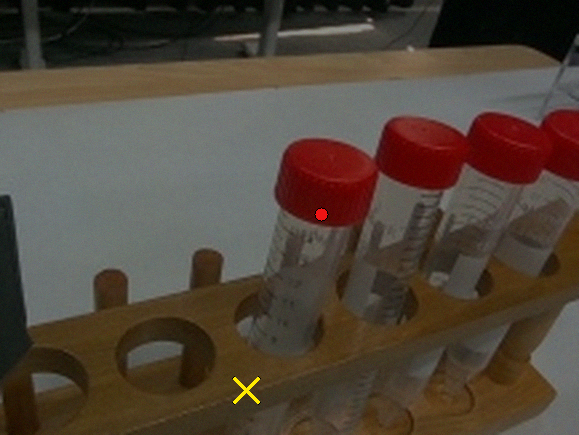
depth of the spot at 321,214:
12.2 cm
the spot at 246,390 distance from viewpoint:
13.0 cm
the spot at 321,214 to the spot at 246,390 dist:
4.3 cm
